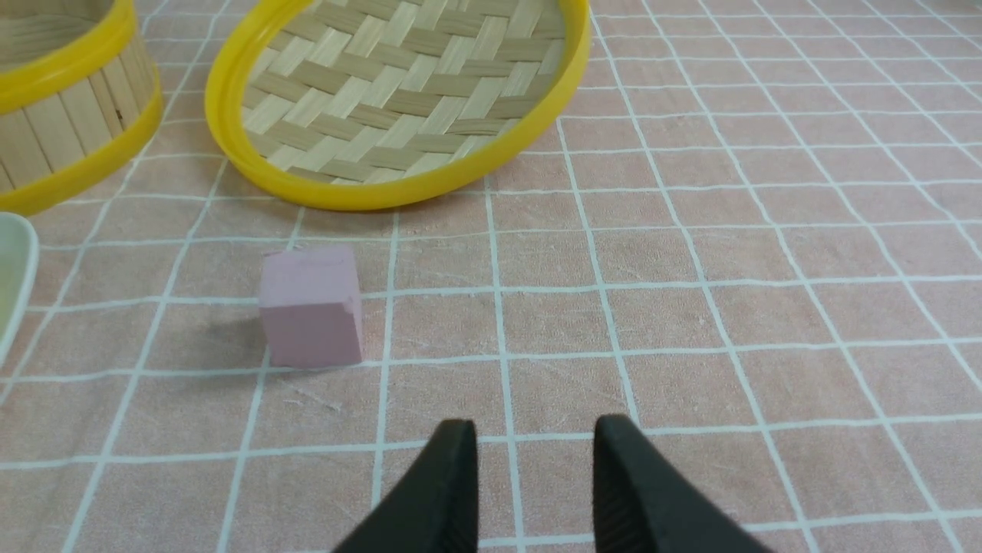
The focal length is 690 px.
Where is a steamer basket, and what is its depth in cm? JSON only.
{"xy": [380, 98], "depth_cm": 41.3}
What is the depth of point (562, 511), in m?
0.23
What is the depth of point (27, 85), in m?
0.33
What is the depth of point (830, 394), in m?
0.27
